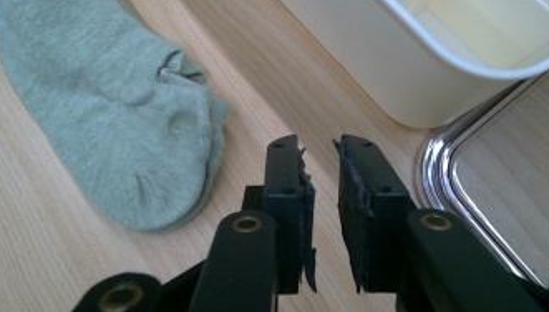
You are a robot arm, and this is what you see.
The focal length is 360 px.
estimated depth of point <471, 196>: 0.170 m
viewer distance to point <226, 7>: 0.201 m
distance point <126, 243> to point <226, 7>: 0.135 m
point <433, 98> camera range: 0.136 m
point <471, 196> ↔ point <433, 98> distance: 0.064 m
spatial distance point <181, 73> to point <486, 150>: 0.157 m
